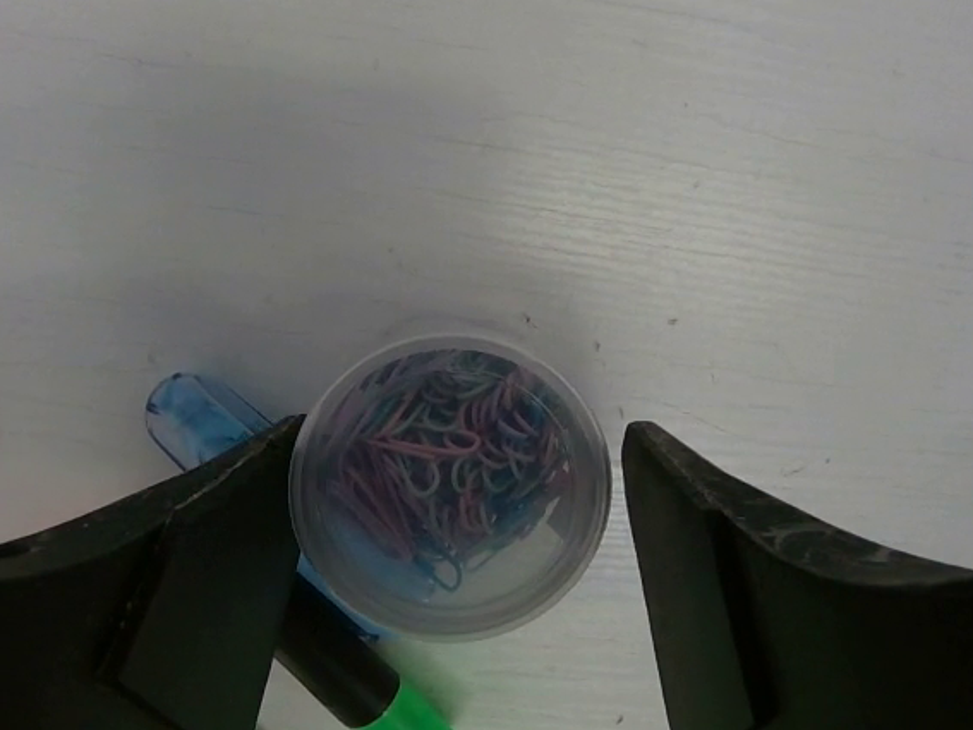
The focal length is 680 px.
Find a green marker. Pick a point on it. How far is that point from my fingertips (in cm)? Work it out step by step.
Where the fingertips would meet: at (467, 434), depth ≈ 14.9 cm
Green marker: at (410, 722), depth ≈ 16.9 cm
Forward = object depth - fingertip depth = 16.9 - 14.9 = 2.0 cm
Right of the fingertips ≈ -1.5 cm
Down from the fingertips ≈ 7.5 cm
Total distance = √(forward² + right² + down²) = √(2.0² + (-1.5)² + 7.5²) = 7.9 cm
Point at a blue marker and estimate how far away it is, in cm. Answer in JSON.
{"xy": [187, 413], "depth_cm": 15.7}
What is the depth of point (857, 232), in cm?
16.9
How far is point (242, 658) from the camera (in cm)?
11.0
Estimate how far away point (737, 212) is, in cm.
16.6
